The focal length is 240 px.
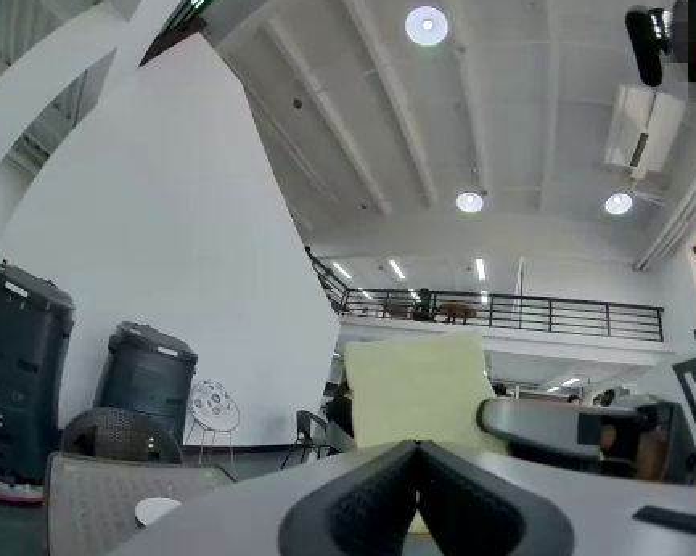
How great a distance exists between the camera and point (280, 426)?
281.3 cm

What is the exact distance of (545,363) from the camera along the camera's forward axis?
13.856 feet

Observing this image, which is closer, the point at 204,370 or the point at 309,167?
the point at 204,370

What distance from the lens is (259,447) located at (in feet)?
8.21

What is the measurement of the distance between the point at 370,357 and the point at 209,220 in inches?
104.29

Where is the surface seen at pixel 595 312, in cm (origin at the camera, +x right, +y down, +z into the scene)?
(516.9, 50.7, 345.9)

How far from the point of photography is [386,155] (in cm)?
590.0

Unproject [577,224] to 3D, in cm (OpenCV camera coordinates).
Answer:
(551.5, -164.7, 440.3)

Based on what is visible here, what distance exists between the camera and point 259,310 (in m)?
2.78

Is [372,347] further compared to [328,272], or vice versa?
[328,272]

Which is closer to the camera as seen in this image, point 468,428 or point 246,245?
point 468,428

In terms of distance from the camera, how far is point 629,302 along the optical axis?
3.17 meters

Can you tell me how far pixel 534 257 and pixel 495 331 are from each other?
7.681 ft

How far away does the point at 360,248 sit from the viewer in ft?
24.87

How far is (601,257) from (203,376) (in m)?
7.61

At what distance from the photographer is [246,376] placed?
8.380 ft

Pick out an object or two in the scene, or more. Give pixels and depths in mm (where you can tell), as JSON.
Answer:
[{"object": "slice", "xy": [417, 391], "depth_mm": 144}, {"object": "plate", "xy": [156, 511]}]

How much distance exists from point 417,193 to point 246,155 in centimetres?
501.5
